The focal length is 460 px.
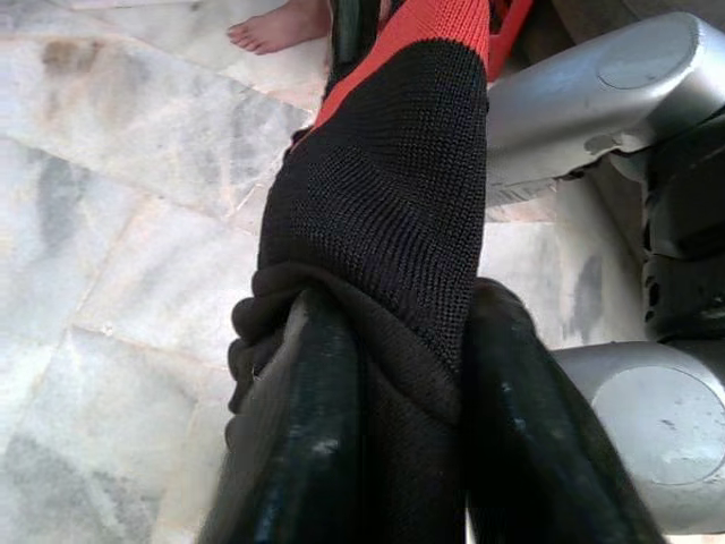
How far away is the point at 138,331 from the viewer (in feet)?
2.53

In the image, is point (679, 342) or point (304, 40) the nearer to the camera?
point (679, 342)

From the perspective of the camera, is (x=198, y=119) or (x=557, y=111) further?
(x=198, y=119)

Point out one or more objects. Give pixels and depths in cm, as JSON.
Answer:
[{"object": "black garment", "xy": [385, 260], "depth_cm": 7.1}]

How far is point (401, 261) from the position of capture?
0.07m

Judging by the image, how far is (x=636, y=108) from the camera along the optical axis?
25.8 centimetres

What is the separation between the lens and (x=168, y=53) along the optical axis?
3.143ft

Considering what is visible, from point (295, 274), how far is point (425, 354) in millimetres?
29

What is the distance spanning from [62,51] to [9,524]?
0.84 meters

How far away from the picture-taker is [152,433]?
28.65 inches

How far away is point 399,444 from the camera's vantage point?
6.2cm

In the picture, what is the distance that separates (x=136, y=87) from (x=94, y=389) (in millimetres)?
593

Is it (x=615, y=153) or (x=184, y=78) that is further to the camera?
(x=184, y=78)

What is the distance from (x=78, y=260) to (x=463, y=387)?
88.6 centimetres

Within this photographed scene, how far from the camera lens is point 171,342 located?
0.78 meters

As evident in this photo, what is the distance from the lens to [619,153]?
0.29 meters

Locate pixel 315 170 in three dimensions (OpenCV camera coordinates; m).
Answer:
(-0.011, -0.021, 0.093)

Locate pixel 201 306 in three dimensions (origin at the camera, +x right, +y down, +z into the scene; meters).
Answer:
(-0.299, 0.064, 0.813)
